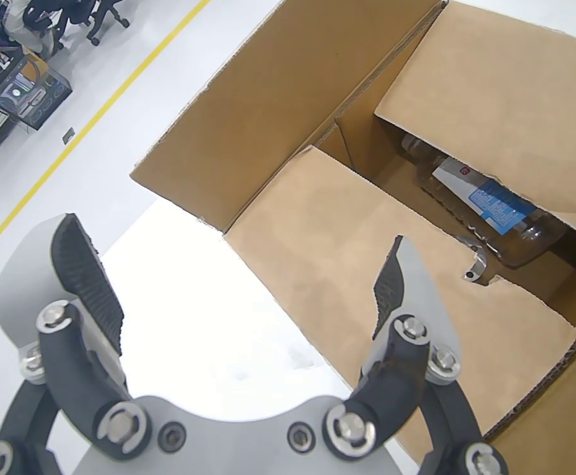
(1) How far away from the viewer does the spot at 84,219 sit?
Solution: 153.8cm.
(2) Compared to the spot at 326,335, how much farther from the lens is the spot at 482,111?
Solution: 4.0cm.
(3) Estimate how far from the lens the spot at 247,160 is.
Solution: 24.9cm.
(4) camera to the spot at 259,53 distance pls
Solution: 19.4cm.
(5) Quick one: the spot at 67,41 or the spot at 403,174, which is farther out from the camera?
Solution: The spot at 67,41.
